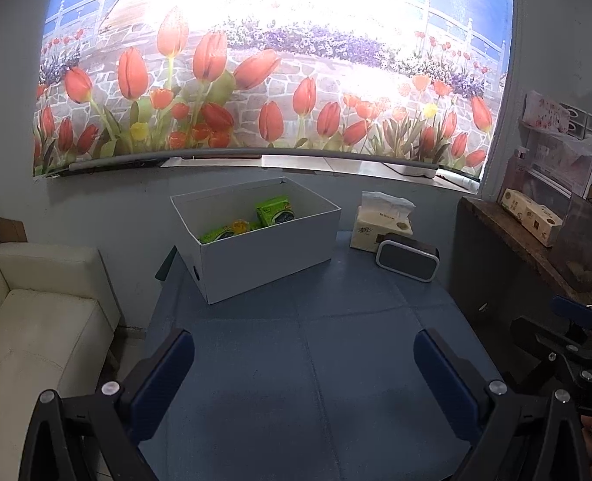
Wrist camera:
Q: Under 0.4 m from the camera, the surface at [335, 112]? Return a boolean.
A: False
Q: Depth check: is the surface at [192, 105] in front of the surface at [441, 415] from the camera's point of view? Return a boolean.
A: False
Q: Distance of the surface at [315, 307] from the lens? Use a full sentence.
A: The picture puts the surface at [315, 307] at a depth of 0.453 m.
Q: Find the distance between the surface at [192, 105] and the surface at [162, 121]. Use a full sentence.
A: The actual distance between the surface at [192, 105] and the surface at [162, 121] is close to 0.081 m.
Q: Would you say the surface at [288, 353] or the surface at [162, 121] is farther from the camera? Use a full sentence.
A: Of the surface at [288, 353] and the surface at [162, 121], the more remote from the camera is the surface at [162, 121].
Q: Estimate the camera's range to the surface at [142, 151]. Tell me briefly.
A: The surface at [142, 151] is at a depth of 0.570 m.
